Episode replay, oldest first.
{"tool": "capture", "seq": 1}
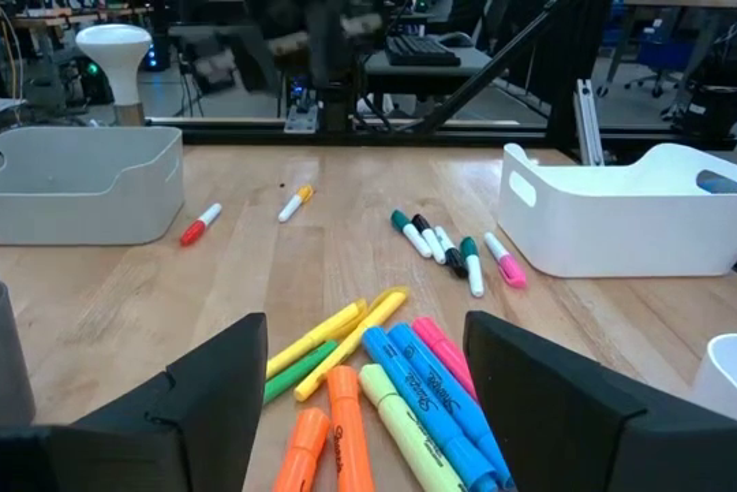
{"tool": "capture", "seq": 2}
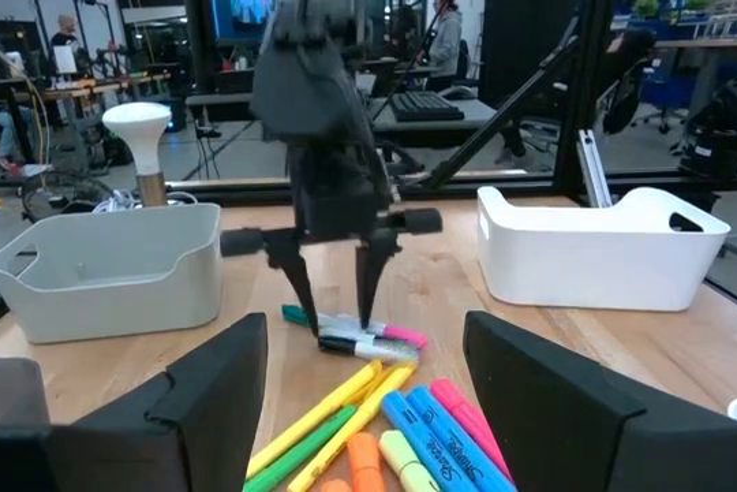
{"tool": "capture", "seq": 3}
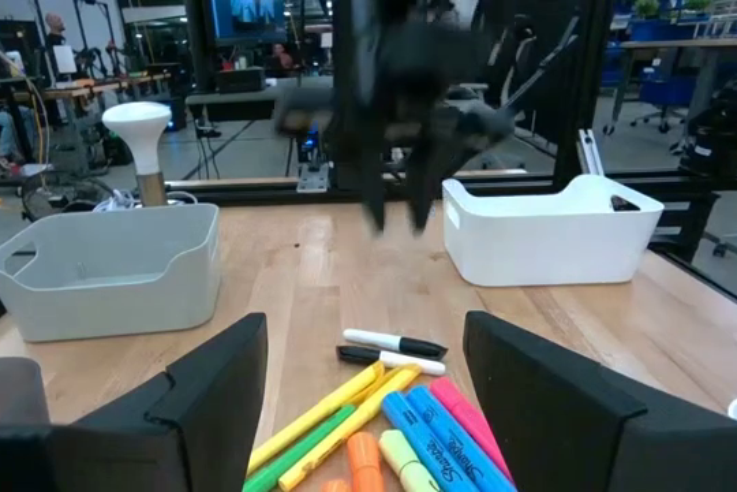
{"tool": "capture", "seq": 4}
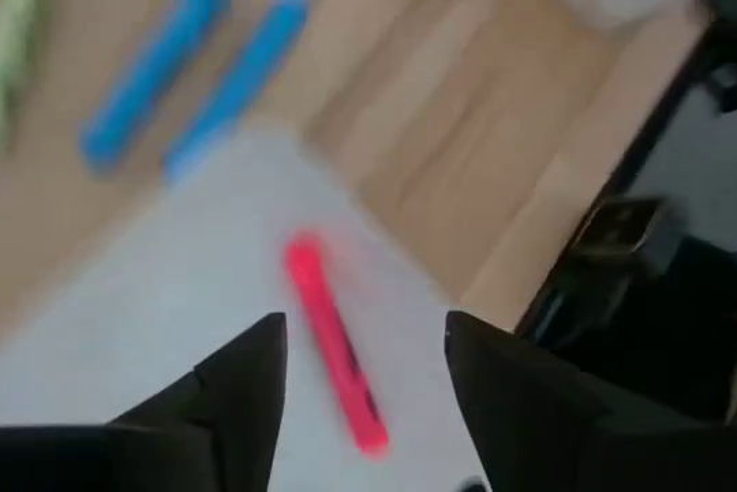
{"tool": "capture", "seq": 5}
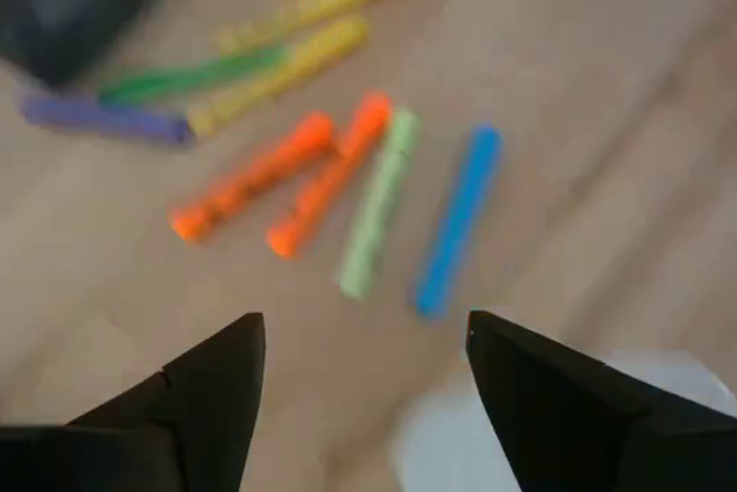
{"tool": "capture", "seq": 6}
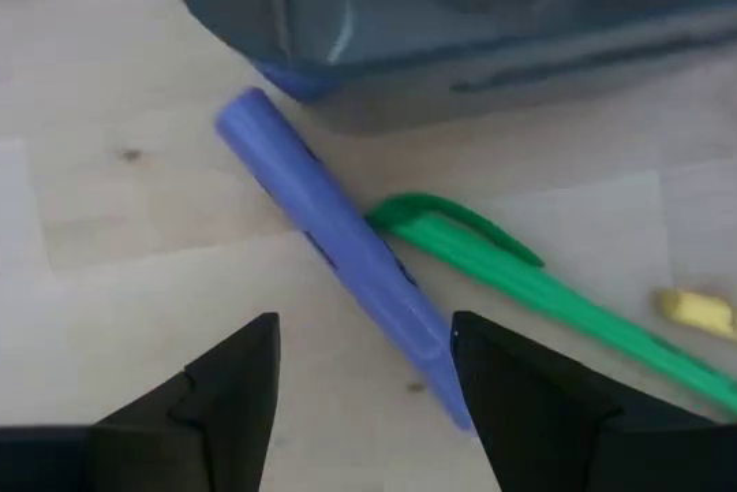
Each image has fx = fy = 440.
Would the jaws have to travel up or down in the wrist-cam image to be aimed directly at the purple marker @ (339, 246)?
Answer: up
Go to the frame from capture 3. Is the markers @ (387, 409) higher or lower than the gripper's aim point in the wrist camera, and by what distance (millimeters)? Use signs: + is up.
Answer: -144
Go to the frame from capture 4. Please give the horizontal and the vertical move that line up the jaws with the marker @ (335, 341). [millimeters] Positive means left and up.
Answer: +3, -74
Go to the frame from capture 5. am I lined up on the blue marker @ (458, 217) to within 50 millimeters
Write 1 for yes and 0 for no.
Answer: 0
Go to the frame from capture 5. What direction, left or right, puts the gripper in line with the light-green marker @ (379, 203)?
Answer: right
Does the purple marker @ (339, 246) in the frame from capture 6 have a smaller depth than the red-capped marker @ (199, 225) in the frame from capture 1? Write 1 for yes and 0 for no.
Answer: 1
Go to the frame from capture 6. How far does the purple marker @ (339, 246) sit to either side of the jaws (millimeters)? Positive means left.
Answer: +5
